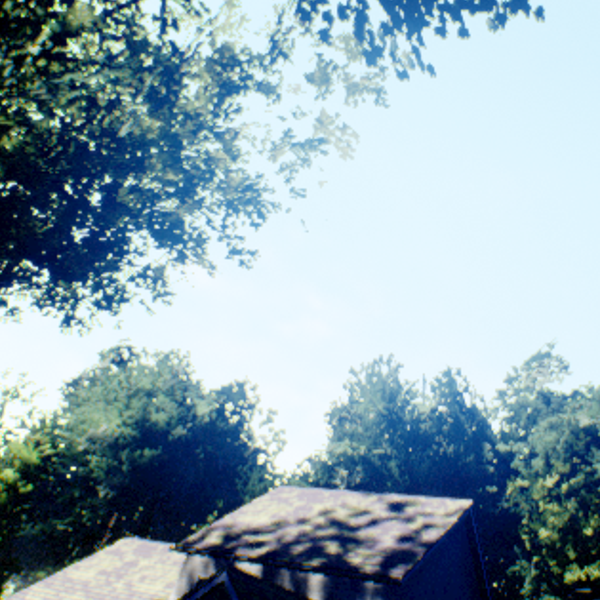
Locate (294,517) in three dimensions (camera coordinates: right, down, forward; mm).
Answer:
(77, 9993, 30320)

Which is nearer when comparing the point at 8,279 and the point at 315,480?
the point at 8,279

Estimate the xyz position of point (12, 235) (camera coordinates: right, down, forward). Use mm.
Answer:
(-9676, -2419, 23397)

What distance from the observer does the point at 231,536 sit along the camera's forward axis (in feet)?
96.9

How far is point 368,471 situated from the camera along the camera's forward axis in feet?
214

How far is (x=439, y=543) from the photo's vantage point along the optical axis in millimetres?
25300

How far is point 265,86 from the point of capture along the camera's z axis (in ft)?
70.9

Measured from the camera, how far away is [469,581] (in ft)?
93.3

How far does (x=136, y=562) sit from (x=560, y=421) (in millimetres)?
45379

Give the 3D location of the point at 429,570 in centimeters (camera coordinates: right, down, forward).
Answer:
(549, 1092, 2557)

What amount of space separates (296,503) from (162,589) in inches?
276

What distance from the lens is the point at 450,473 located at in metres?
63.5

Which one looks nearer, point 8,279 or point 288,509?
point 8,279

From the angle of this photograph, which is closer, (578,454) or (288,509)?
(288,509)

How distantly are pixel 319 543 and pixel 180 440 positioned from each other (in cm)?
5817

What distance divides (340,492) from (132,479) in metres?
55.8

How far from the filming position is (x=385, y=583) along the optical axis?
23.2 meters

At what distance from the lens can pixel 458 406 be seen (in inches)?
2818

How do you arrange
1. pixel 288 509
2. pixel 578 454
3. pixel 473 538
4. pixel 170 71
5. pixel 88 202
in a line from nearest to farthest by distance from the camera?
pixel 170 71 < pixel 88 202 < pixel 473 538 < pixel 288 509 < pixel 578 454

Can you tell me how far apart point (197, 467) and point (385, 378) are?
30.2 m

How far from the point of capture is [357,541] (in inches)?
1035

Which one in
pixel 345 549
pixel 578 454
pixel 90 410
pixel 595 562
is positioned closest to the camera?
pixel 345 549

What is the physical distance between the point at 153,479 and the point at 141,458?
20.4 ft
